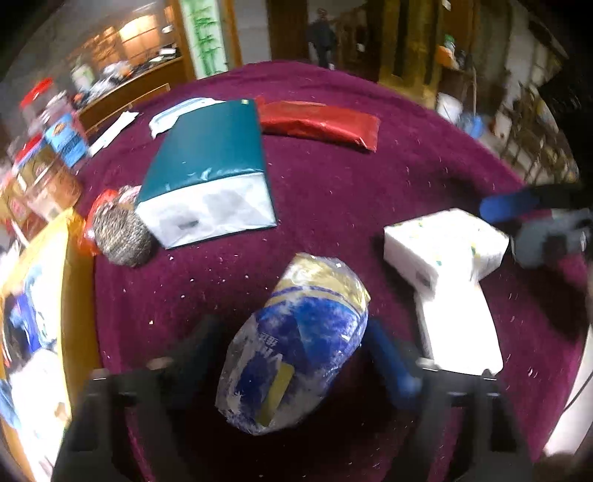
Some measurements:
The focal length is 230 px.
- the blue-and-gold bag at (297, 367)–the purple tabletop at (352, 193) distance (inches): 5.8
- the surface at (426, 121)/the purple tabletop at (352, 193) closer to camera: purple tabletop at (352, 193)
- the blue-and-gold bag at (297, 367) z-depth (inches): 3.3
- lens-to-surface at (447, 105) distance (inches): 57.1
